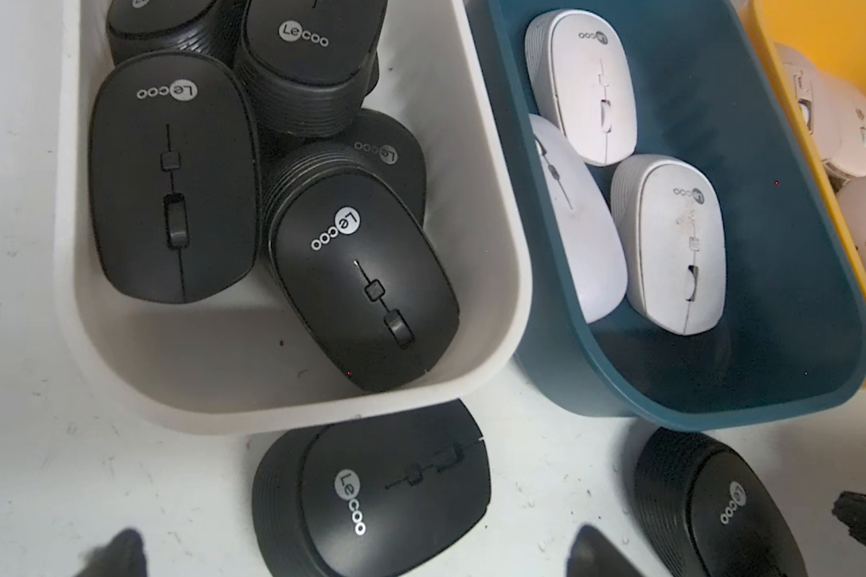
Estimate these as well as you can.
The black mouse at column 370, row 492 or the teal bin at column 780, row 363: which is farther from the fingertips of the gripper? teal bin
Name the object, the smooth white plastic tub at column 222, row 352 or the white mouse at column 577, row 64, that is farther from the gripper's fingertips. white mouse
